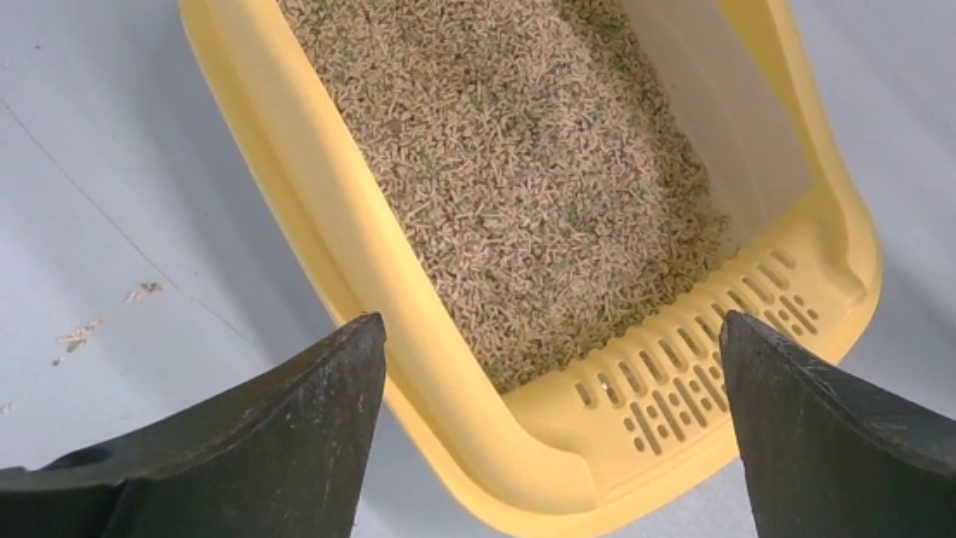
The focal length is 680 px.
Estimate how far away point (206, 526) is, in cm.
7.7
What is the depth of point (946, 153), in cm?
52.5
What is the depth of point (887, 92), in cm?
52.8
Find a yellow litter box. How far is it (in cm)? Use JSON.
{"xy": [571, 457], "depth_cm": 28.3}
